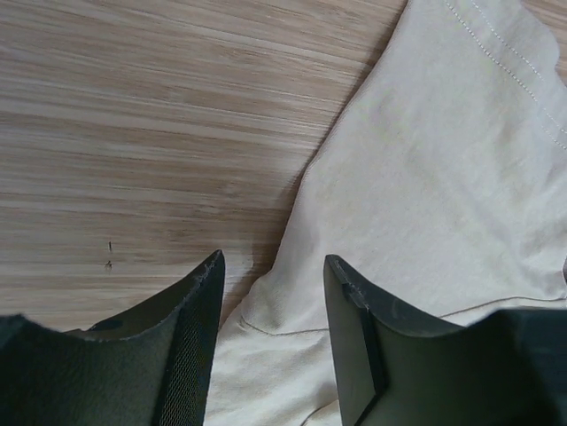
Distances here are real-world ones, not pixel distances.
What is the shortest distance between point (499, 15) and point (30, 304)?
0.780 ft

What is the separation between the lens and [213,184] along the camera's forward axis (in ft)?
0.472

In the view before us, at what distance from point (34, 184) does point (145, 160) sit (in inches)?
1.55

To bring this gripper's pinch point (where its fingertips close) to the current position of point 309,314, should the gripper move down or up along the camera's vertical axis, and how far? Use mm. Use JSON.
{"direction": "down", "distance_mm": 34}

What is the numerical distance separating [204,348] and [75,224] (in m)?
0.073

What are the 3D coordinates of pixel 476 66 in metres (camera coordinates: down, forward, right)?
(-0.071, 0.164, 0.091)

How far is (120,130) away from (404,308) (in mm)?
112

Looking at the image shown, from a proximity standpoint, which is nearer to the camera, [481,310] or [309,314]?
[309,314]

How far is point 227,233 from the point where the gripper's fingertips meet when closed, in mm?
24

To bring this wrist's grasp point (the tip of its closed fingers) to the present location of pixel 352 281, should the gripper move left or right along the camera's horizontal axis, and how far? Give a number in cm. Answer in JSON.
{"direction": "right", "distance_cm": 2.4}

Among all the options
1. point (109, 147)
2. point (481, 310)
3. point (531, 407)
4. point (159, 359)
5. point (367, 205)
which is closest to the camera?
point (531, 407)

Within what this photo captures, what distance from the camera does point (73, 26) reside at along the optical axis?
0.372ft

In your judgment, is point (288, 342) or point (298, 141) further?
point (288, 342)

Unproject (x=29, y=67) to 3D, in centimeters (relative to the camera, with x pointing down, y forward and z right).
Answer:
(-4.9, 11.4, -8.4)

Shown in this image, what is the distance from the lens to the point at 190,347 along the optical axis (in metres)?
0.087

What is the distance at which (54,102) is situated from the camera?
0.387 feet

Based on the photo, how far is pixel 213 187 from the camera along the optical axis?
14.4cm

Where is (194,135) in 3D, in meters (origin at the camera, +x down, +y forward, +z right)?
(-0.031, 0.135, -0.035)

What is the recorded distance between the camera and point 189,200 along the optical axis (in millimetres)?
143

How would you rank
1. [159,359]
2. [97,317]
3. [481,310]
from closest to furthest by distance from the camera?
[159,359] < [97,317] < [481,310]

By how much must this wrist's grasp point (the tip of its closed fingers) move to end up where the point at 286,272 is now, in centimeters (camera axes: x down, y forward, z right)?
(0.9, 1.8, 0.4)

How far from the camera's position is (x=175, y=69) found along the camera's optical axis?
0.125m

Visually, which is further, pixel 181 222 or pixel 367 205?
pixel 367 205

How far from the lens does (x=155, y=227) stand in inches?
5.61

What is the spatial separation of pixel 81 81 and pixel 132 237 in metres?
0.060

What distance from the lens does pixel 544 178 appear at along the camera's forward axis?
202 millimetres

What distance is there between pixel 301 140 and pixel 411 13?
7.1cm
